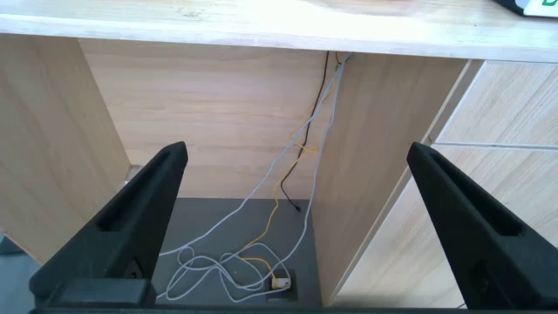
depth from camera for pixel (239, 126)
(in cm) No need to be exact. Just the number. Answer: 104
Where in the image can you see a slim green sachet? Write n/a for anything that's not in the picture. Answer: n/a
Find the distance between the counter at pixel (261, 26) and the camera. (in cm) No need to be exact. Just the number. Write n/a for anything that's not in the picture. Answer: 31
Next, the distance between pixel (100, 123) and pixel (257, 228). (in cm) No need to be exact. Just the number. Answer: 69
